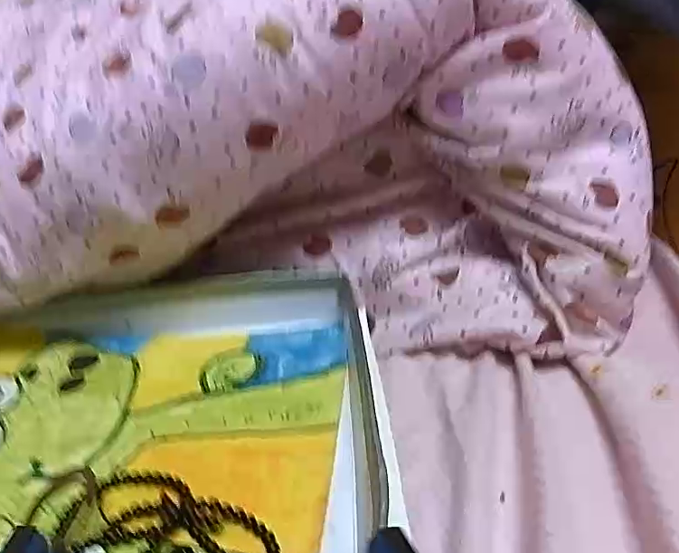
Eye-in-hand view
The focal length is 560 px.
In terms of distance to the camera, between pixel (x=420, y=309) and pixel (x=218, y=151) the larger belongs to pixel (x=420, y=309).
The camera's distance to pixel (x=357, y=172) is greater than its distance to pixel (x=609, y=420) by 12 centimeters.
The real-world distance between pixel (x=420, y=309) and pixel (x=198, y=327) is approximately 15 centimeters.
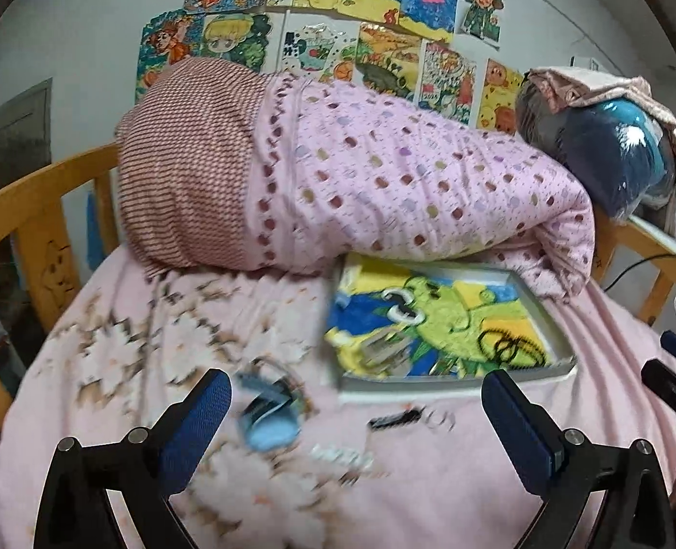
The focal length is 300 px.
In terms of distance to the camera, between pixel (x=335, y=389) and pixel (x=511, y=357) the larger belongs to pixel (x=511, y=357).
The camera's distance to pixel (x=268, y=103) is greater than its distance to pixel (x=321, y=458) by 18 centimeters.
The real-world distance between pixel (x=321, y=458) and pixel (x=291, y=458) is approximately 3 centimeters.
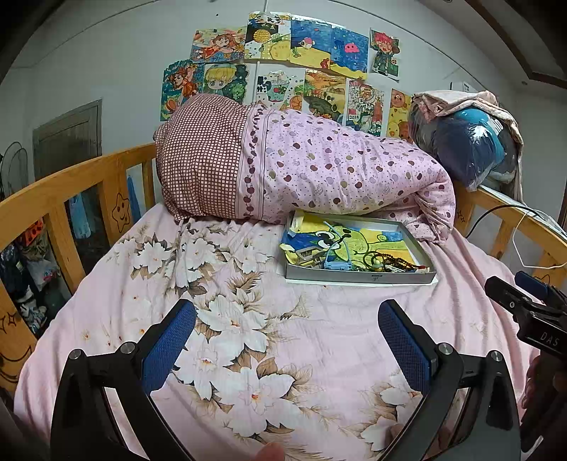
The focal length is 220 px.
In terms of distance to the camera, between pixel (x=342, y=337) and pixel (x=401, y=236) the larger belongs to pixel (x=401, y=236).
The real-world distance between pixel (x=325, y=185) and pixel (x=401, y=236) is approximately 28 centimeters.
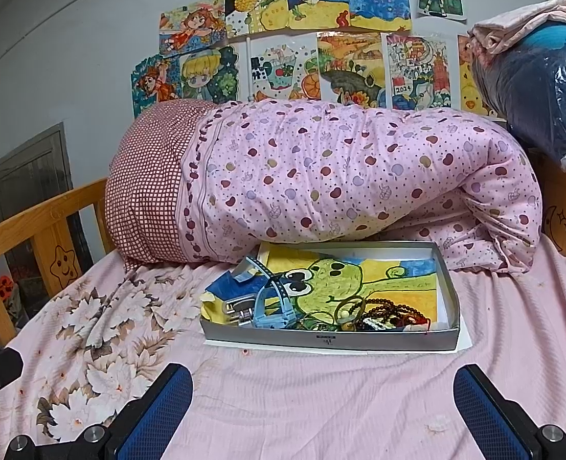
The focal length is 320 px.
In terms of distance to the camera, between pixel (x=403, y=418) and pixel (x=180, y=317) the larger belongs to pixel (x=180, y=317).
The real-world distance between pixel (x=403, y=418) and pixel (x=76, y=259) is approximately 76 centimeters.
